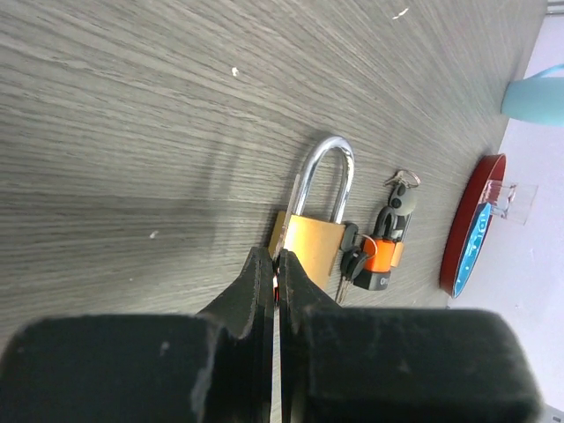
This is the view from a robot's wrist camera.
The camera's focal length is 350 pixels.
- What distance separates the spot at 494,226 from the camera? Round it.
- 32 inches
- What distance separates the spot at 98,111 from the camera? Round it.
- 4 inches
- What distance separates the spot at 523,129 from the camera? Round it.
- 31 inches
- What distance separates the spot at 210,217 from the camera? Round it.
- 6 inches
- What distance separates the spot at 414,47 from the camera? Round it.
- 11 inches
